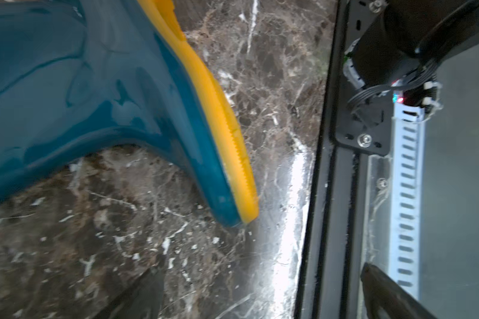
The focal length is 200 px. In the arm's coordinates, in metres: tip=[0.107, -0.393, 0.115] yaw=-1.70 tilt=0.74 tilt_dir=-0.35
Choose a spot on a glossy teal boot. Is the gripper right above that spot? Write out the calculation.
Glossy teal boot: pixel (58, 109)
Going straight down, the gripper lands at: (241, 246)
Offset right in the image ≈ -0.141 m
Offset up in the image ≈ 0.098 m
Image right, in the arm's axes = (cos(yaw), sin(yaw)) = (cos(-1.70), sin(-1.70)) = (-0.129, -0.992)
Image up, in the arm's axes = (-sin(yaw), cos(yaw)) = (0.992, -0.129)
Move = offset right × image right + offset up × image up = -0.141 × (-0.129, -0.992) + 0.098 × (0.992, -0.129) = (0.115, 0.127) m
New position = tip + move = (0.107, -0.393) + (0.115, 0.127) = (0.222, -0.266) m
Length of the move = √(0.115² + 0.127²) = 0.171 m
Lined up (within 0.02 m)? 0.171 ≥ 0.02, so no
